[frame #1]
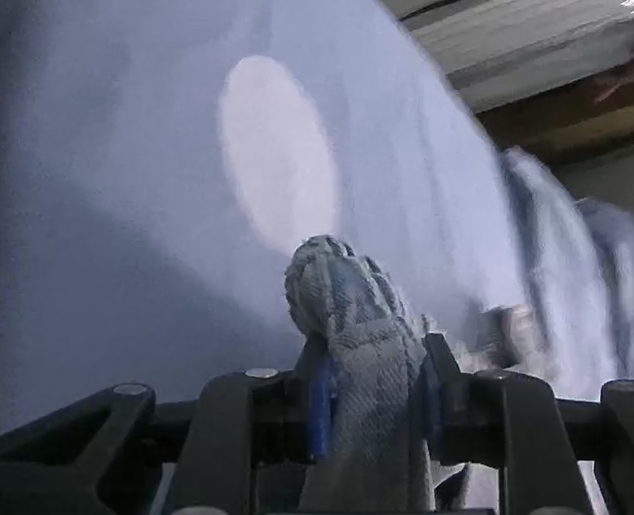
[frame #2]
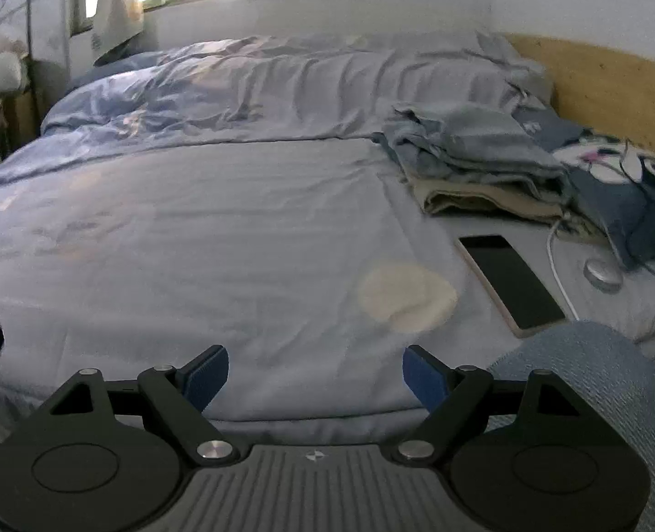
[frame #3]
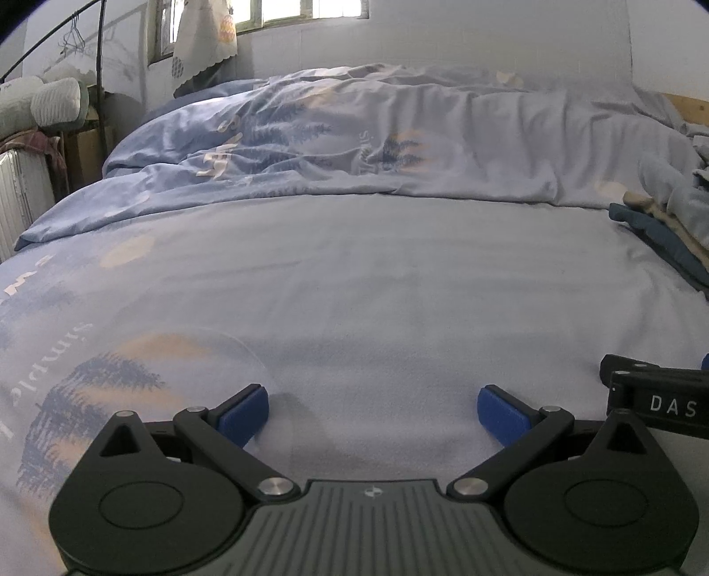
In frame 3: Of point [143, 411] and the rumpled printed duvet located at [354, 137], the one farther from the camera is the rumpled printed duvet located at [354, 137].
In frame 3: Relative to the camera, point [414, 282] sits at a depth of 23.4 centimetres.
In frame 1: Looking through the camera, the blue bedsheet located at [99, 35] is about 18.4 centimetres away.
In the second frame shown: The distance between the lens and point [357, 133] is 84.5 centimetres.
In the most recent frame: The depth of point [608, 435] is 6.7 centimetres.
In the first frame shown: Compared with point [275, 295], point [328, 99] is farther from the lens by 8.3 centimetres.
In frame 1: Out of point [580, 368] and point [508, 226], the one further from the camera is point [580, 368].
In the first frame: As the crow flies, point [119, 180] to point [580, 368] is 71.0 centimetres.
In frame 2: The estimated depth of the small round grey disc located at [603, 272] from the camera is 39.3 centimetres.
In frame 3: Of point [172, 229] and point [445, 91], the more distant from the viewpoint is point [445, 91].
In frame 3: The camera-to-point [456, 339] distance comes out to 18.3 centimetres.
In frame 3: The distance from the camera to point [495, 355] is 17.1 centimetres.
